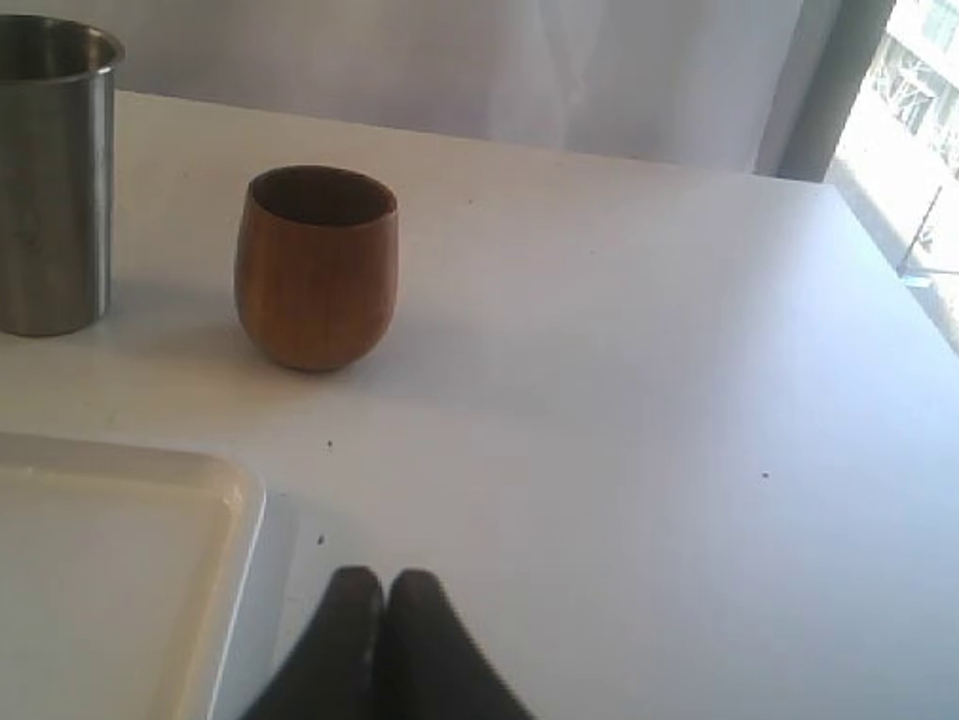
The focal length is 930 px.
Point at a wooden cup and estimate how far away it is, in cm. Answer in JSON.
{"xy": [316, 265], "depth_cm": 39.5}
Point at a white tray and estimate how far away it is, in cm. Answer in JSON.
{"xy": [4, 608], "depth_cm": 31.2}
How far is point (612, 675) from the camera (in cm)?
31.0
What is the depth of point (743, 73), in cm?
72.8
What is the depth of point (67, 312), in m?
0.444
